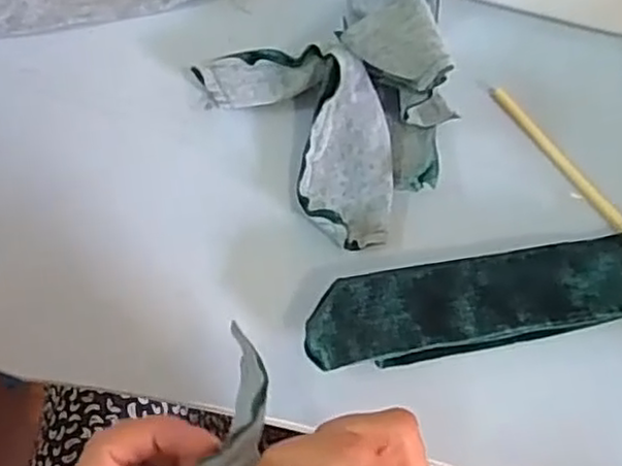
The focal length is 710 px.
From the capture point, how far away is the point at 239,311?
36.1 cm

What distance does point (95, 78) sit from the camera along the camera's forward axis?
0.383m

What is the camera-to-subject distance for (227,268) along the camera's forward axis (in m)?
0.368

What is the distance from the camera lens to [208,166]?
386 mm

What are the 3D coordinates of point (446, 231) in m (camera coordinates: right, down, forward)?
(0.070, 0.000, 0.404)

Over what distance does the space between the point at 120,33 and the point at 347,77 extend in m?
0.131

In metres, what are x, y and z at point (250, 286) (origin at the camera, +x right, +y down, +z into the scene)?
(-0.034, 0.028, 0.367)

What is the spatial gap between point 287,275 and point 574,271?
0.143 m

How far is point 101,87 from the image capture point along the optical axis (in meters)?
0.382

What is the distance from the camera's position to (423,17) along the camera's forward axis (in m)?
0.368

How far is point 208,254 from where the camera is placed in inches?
14.51

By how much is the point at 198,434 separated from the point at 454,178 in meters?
0.223

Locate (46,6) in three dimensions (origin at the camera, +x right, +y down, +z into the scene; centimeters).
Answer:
(-15.2, -12.9, 38.9)

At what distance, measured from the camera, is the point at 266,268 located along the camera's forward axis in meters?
0.372

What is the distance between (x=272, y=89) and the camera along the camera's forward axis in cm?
39.4
